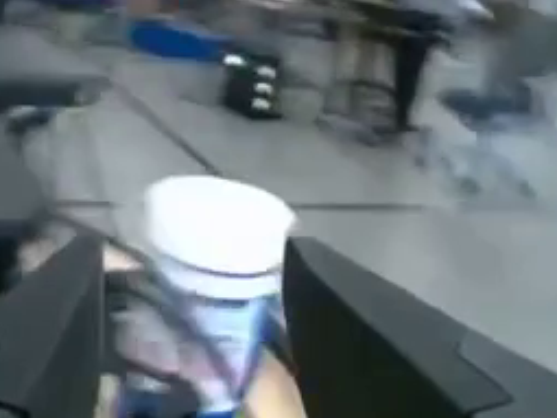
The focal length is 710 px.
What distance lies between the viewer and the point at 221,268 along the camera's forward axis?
1.607ft

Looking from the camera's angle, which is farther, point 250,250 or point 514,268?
point 514,268

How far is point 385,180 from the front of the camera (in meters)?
4.55

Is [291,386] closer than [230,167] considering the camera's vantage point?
Yes

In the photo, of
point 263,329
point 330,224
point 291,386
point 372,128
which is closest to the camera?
point 263,329

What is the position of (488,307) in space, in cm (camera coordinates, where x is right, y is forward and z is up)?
(83.4, 321.1, -39.3)

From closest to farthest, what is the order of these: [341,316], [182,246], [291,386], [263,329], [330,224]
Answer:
[341,316]
[182,246]
[263,329]
[291,386]
[330,224]

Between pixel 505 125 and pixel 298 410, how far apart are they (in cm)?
438.7

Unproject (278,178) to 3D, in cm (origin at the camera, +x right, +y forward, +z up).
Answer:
(-1.3, 417.0, 17.8)

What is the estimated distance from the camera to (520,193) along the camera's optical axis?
4.90 metres

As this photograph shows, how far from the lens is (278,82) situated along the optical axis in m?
5.15

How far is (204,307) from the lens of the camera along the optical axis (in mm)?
496

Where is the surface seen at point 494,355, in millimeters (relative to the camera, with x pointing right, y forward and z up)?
(20, 75, -14)

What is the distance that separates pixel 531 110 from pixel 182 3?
2.64 metres

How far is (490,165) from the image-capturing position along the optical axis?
5.15 metres

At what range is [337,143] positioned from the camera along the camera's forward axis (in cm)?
515.3

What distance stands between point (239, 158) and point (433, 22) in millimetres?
1819

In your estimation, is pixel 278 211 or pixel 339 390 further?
pixel 278 211

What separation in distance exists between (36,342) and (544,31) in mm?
5123

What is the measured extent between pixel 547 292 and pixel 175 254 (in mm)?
3265

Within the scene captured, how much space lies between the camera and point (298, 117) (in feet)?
17.84

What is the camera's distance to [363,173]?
4.60 m

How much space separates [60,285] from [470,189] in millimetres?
4838
